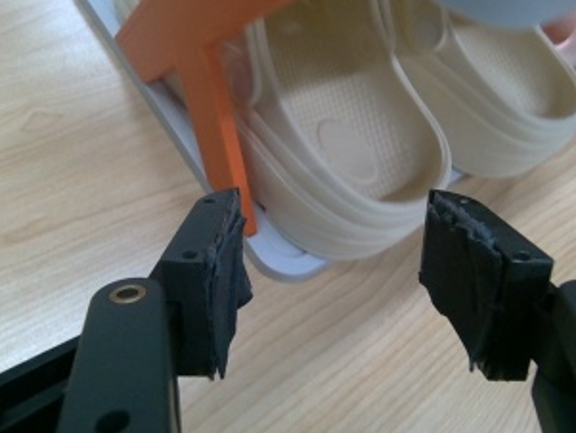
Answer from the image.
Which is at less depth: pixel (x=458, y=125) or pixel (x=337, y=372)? pixel (x=337, y=372)
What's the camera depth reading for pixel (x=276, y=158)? 18.7 cm
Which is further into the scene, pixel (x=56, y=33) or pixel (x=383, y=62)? pixel (x=56, y=33)
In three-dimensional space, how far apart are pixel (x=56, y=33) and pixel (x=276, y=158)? 17.0 cm
